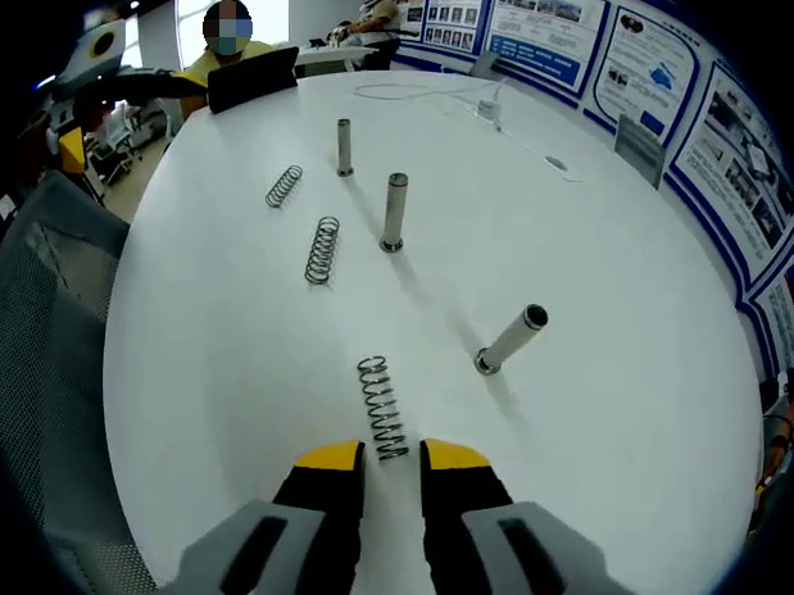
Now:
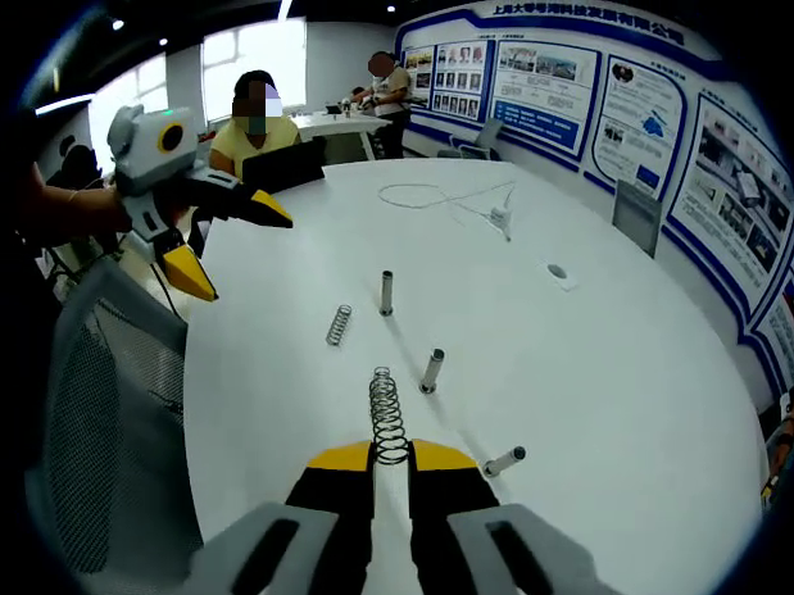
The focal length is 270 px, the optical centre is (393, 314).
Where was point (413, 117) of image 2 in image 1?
[403, 49]
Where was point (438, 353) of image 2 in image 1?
[398, 177]
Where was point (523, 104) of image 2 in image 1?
[522, 39]
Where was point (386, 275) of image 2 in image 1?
[343, 122]
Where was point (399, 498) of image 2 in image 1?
[341, 403]
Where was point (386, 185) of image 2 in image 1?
[363, 86]
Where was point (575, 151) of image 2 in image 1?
[575, 88]
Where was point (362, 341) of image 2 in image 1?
[311, 202]
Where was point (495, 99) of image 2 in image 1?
[492, 33]
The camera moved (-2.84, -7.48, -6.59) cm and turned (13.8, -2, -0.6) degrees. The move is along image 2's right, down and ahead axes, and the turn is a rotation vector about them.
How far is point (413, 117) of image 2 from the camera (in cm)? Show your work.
In image 1: (403, 49)
Lens distortion: too large to triangulate
Depth by eye ≈ 343.7 cm
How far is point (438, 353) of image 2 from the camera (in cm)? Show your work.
In image 1: (398, 177)
Lens distortion: too large to triangulate
Depth by eye ≈ 22.3 cm
